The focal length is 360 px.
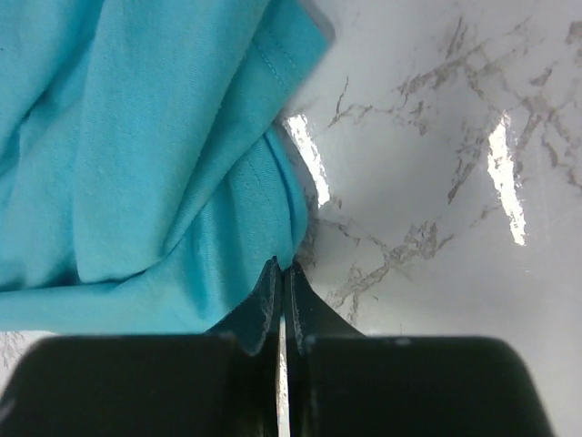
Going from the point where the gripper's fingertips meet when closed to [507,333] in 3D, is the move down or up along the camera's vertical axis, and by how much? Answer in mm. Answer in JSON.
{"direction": "down", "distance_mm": 21}

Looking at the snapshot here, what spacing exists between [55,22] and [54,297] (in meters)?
0.137

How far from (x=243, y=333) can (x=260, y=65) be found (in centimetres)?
8.4

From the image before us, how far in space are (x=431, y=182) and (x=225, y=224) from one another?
0.257ft

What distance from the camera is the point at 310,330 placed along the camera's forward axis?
78mm

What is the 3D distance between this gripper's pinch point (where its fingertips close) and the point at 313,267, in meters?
0.012

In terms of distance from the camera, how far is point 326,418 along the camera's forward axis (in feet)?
0.098

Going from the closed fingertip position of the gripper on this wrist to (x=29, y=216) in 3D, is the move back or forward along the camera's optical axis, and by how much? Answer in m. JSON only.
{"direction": "forward", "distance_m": 0.020}

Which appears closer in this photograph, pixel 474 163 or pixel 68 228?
pixel 474 163

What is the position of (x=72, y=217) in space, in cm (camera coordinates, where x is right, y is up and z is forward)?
(-10.1, 0.1, 16.4)

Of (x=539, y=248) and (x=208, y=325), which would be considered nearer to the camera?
(x=539, y=248)

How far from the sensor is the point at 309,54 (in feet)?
0.371

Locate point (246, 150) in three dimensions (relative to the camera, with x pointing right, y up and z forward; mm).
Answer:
(-16, 25, 131)

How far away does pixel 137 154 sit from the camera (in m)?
0.125

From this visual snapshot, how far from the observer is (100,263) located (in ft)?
0.523

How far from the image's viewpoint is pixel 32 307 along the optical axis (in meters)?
0.204

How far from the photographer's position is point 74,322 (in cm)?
19.8

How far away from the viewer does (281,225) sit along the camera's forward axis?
138mm

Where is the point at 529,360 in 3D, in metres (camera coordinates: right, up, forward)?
(0.087, -0.051, 0.128)

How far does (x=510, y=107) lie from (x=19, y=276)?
0.820ft

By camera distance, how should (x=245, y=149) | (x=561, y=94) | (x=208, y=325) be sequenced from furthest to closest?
(x=208, y=325) → (x=245, y=149) → (x=561, y=94)

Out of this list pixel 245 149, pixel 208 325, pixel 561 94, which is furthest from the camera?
pixel 208 325

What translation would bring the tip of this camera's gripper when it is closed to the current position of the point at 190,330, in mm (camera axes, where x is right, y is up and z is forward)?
(-46, -34, 24)

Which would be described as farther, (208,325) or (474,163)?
(208,325)

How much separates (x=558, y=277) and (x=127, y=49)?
0.518 ft

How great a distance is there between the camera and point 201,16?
0.336 feet

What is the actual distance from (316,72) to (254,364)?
101mm
